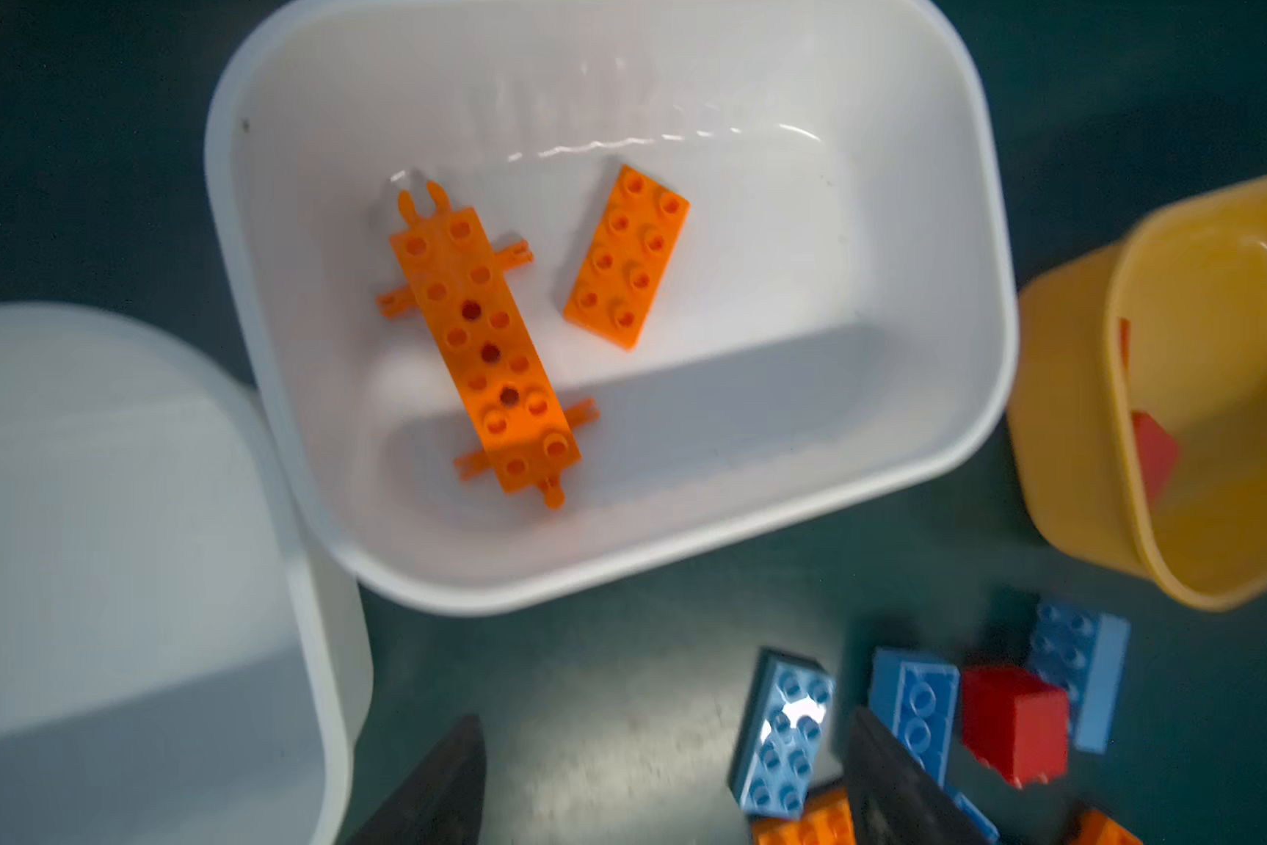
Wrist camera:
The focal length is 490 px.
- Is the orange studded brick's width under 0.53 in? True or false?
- false
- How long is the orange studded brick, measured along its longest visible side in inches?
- 2.5 in, roughly.
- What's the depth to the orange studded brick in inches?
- Depth: 7.7 in.
